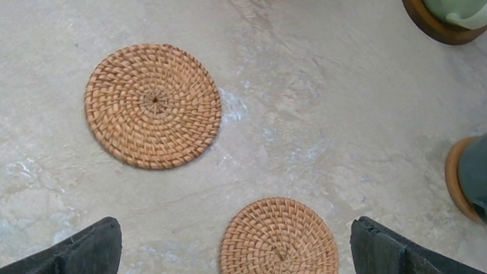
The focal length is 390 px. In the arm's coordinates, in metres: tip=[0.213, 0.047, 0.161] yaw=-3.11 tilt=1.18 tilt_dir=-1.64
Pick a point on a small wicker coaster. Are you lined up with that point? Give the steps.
Small wicker coaster: pixel (279, 260)
Going straight down, the gripper lands at: (192, 259)
Offset right in the image ≈ 0.067 m
Offset up in the image ≈ 0.000 m
Image right, in the arm's axes = (cos(yaw), sin(yaw)) = (cos(-3.11), sin(-3.11)) = (-1.000, -0.032)
Image up, in the arm's axes = (-sin(yaw), cos(yaw)) = (0.032, -1.000)
Move = offset right × image right + offset up × image up = 0.067 × (-1.000, -0.032) + 0.000 × (0.032, -1.000) = (-0.067, -0.002) m
New position = tip + move = (0.213, 0.047) + (-0.067, -0.002) = (0.146, 0.045) m
Length of the move = √((-0.067)² + (-0.002)²) = 0.067 m
Lined up (within 0.02 m)? 0.067 ≥ 0.02, so no
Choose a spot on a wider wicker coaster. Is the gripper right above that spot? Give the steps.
Wider wicker coaster: pixel (153, 105)
Going straight down, the gripper lands at: (192, 259)
Offset right in the image ≈ -0.036 m
Offset up in the image ≈ 0.118 m
Image right, in the arm's axes = (cos(yaw), sin(yaw)) = (cos(-3.11), sin(-3.11)) = (-1.000, -0.032)
Image up, in the arm's axes = (-sin(yaw), cos(yaw)) = (0.032, -1.000)
Move = offset right × image right + offset up × image up = -0.036 × (-1.000, -0.032) + 0.118 × (0.032, -1.000) = (0.040, -0.117) m
New position = tip + move = (0.213, 0.047) + (0.040, -0.117) = (0.253, -0.070) m
Length of the move = √(0.040² + (-0.117)²) = 0.124 m
Lined up (within 0.02 m)? 0.124 ≥ 0.02, so no
